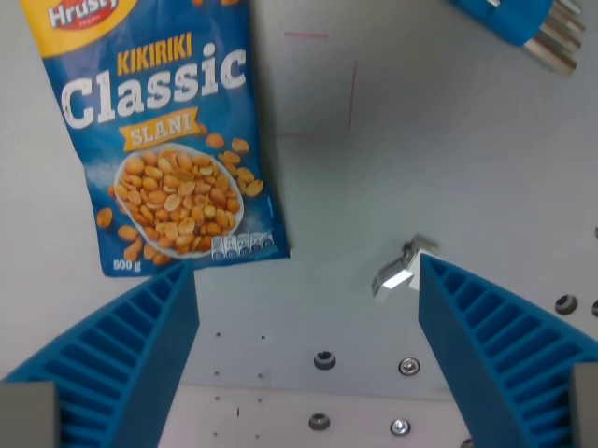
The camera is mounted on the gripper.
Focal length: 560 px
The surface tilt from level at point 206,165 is 22°.
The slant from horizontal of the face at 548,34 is 14°.
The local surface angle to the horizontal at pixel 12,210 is 0°.
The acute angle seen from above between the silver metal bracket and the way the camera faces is 44°.
